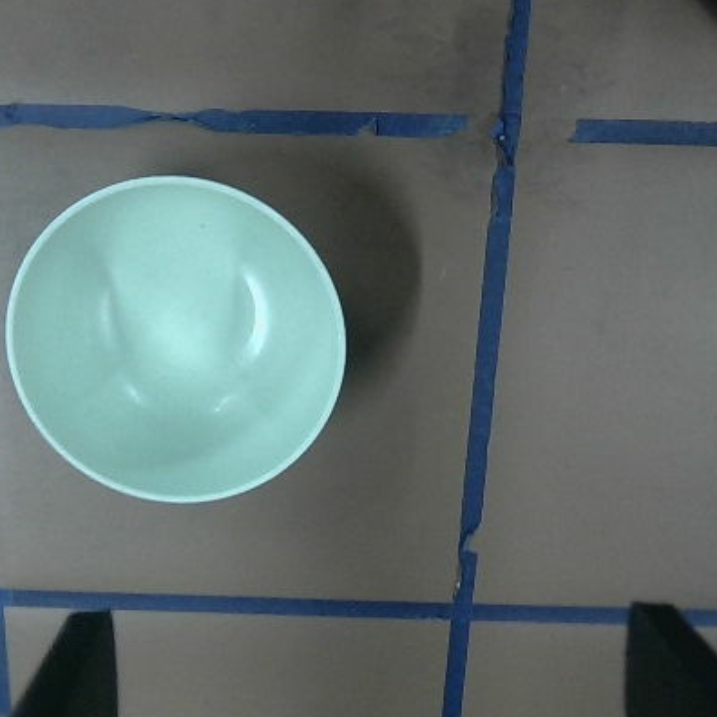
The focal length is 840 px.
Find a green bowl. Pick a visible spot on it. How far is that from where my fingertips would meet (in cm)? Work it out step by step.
Where the fingertips would meet: at (368, 633), depth ≈ 16.0 cm
Green bowl: at (178, 323), depth ≈ 37.9 cm
Ahead = object depth - fingertip depth = 37.9 - 16.0 = 21.9 cm
Right of the fingertips ≈ -7.1 cm
Down from the fingertips ≈ -5.8 cm
Total distance = √(ahead² + right² + down²) = √(21.9² + (-7.1)² + (-5.8)²) = 23.7 cm
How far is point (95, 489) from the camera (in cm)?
41.1
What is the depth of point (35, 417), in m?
0.339
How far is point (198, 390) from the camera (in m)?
0.384
